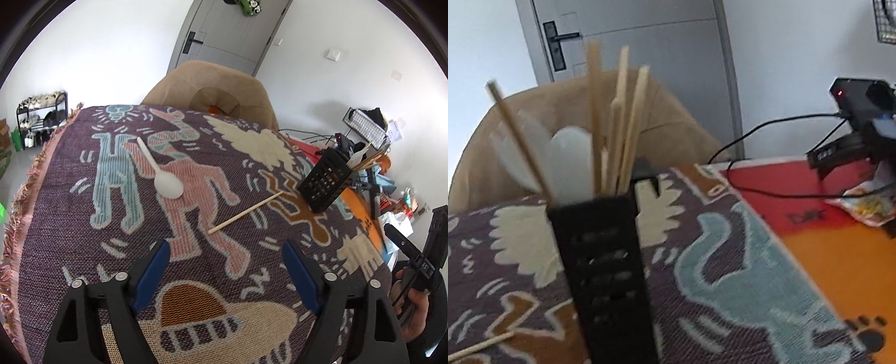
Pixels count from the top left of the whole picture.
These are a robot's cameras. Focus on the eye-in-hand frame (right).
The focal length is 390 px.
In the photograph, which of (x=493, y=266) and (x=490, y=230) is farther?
(x=490, y=230)

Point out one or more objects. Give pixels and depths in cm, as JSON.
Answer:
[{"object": "black holder", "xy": [612, 282], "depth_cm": 21.4}]

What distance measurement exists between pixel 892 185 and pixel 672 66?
146.8cm

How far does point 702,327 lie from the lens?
0.894ft

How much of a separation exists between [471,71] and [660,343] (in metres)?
1.704

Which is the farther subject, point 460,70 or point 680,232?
point 460,70

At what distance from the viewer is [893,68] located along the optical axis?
0.759 metres

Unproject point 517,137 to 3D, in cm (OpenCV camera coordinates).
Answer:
(-6.8, -2.2, 16.8)

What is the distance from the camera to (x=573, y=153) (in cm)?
19.3

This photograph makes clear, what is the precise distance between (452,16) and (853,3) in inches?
61.02

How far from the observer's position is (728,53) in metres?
1.787

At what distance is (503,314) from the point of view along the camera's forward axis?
0.307 metres

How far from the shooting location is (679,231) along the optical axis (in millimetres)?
418

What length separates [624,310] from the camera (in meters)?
0.221

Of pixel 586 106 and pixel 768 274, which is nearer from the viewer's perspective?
pixel 768 274

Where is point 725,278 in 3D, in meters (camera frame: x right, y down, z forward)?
(0.046, 0.079, 0.326)

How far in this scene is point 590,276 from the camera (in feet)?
0.691

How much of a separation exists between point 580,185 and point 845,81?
0.400 metres
